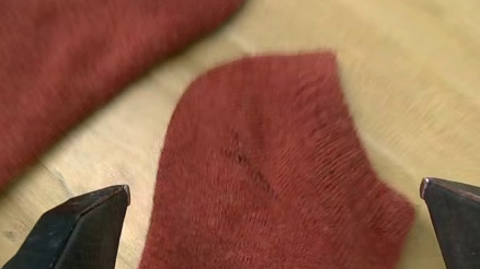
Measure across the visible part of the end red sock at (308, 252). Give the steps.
Real size ≈ 7.4 cm
Endpoints: (150, 223), (395, 268)
Size in the image = sqrt((395 - 150)^2 + (268 - 223)^2) = 249 px
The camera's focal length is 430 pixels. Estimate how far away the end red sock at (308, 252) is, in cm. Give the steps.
Distance from the camera = focal length * real size / size in the image = 430 * 7.4 / 249 = 12.8 cm
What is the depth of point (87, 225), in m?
0.079
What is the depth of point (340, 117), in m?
0.147
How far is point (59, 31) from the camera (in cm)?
17.2
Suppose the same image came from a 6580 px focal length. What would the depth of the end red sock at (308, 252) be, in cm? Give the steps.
Distance from the camera = focal length * real size / size in the image = 6580 * 7.4 / 249 = 195.6 cm
